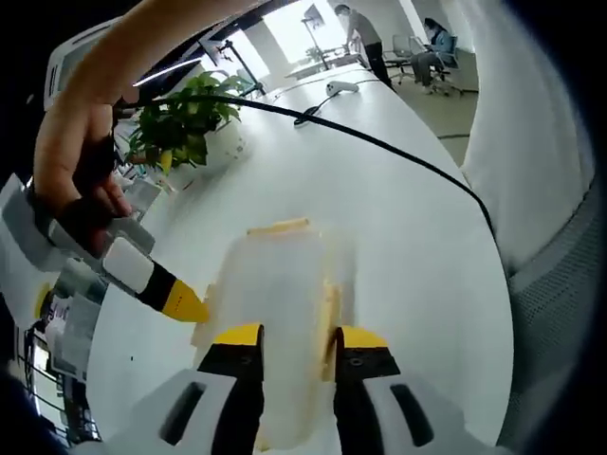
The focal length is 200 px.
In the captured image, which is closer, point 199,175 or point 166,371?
point 166,371

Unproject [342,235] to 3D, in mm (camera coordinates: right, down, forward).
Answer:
(50, 2, 235)

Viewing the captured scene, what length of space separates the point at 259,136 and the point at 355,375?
0.692m

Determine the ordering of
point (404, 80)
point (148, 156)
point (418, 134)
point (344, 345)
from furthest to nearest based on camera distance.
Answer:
point (404, 80) → point (148, 156) → point (418, 134) → point (344, 345)

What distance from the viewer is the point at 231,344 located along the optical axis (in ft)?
0.269

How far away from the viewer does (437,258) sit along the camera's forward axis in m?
0.166

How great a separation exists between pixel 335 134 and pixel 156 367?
58.8 cm

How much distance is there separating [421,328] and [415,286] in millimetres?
41

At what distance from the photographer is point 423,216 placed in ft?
0.653

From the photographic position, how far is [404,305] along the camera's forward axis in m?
0.157

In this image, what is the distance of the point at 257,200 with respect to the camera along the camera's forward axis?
362mm

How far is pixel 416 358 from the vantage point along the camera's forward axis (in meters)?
0.123

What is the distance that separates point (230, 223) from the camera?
0.356 m

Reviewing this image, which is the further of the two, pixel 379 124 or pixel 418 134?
pixel 379 124

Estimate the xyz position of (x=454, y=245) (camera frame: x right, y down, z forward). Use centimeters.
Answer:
(15.9, 1.1, 16.3)

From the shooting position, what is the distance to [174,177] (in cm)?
60.8

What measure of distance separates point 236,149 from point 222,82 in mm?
221
